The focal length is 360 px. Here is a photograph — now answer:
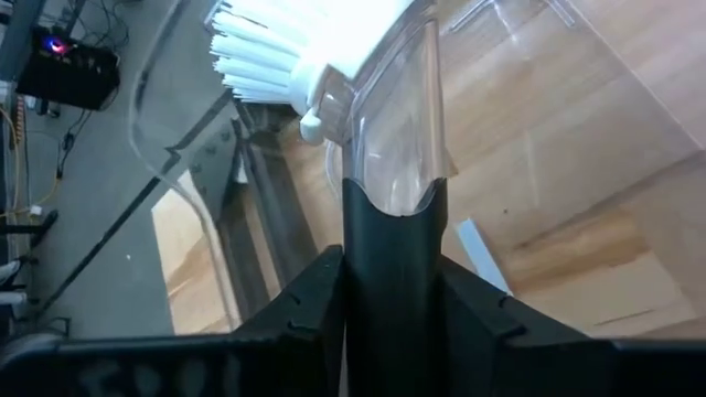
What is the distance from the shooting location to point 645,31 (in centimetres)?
15.6

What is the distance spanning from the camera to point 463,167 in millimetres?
196

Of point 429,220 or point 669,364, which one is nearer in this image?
point 669,364

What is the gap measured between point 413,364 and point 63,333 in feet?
8.79

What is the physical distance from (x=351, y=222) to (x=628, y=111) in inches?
5.71

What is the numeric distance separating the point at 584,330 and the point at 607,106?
100 millimetres

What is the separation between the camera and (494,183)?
0.18 m

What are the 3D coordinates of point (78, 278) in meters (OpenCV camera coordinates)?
(-1.589, 0.440, 2.026)

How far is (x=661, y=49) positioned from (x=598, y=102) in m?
0.03

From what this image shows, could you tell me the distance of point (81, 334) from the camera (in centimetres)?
189.8

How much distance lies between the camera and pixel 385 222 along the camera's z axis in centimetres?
8.6

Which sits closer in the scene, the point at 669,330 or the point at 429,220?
the point at 429,220

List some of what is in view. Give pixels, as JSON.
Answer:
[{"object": "clear bin", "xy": [487, 98]}]

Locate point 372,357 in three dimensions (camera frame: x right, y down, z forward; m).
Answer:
(0.004, 0.038, 0.086)

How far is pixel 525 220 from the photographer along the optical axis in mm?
174

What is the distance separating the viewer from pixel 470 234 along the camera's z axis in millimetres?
188

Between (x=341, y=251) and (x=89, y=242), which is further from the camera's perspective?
(x=89, y=242)

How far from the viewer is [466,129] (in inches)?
7.80
